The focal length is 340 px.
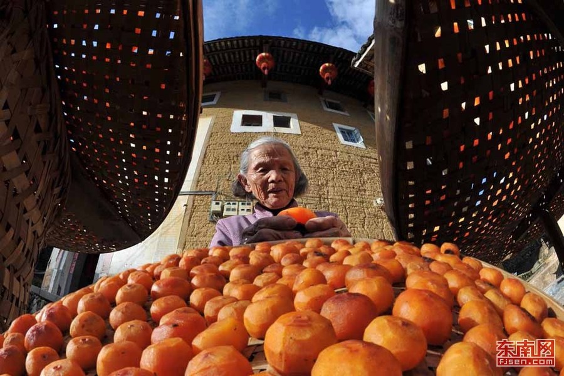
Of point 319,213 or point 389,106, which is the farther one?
point 319,213

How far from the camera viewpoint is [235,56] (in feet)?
26.1

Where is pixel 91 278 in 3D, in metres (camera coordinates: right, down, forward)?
(-3.15, 1.50, 5.64)

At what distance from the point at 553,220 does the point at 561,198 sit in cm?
10

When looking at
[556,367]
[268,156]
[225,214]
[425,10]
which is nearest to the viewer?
[556,367]

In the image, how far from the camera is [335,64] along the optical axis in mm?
8062

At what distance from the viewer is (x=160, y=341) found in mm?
504

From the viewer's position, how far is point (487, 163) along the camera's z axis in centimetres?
103

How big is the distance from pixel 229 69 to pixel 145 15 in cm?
778

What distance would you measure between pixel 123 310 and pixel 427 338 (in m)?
0.54

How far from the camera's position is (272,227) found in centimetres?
133

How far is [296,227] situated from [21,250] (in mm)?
898

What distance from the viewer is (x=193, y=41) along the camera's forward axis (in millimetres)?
1048

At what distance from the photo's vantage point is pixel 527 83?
954mm

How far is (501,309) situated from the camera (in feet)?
2.01

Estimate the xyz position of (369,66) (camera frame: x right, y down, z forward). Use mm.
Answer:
(990, -1373, 3855)

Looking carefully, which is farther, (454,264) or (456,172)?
(456,172)

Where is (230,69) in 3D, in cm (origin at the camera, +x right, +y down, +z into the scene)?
(-127, -291, 838)

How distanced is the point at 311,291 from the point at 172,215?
552 cm

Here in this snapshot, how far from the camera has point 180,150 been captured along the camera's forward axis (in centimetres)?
125

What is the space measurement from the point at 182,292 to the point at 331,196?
562 cm

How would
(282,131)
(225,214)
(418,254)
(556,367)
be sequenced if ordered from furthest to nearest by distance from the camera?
(282,131)
(225,214)
(418,254)
(556,367)
